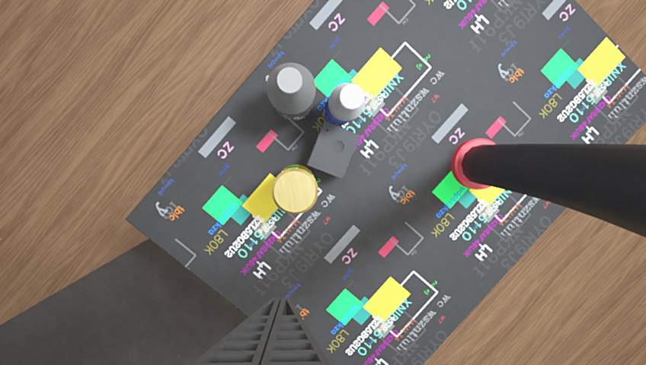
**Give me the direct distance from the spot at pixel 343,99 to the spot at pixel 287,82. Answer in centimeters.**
7.3

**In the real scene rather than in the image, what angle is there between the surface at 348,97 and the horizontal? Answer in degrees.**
0

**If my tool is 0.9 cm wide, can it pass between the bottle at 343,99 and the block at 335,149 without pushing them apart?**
No.

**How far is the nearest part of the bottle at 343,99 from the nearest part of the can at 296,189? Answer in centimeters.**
8.7

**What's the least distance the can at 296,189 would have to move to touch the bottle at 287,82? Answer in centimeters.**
7.6

